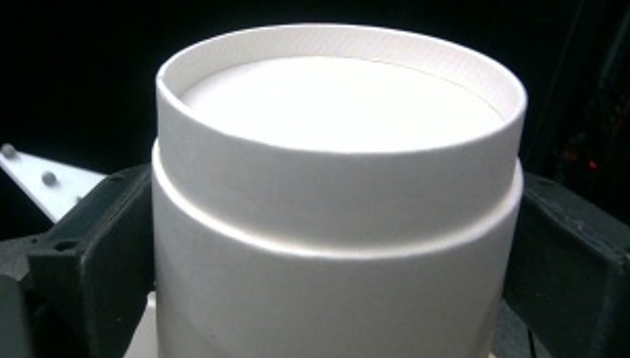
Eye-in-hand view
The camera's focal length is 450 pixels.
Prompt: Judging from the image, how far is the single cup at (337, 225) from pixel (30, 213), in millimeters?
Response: They're about 1385 mm apart.

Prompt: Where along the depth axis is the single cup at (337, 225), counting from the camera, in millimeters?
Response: Close to 58 mm.

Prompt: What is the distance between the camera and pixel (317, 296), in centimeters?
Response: Roughly 6.1 cm.

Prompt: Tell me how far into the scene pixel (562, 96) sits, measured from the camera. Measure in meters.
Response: Depth: 1.392 m.

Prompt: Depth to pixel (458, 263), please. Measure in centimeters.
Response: About 6.5 cm.

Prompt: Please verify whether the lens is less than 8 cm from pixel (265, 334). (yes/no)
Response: yes

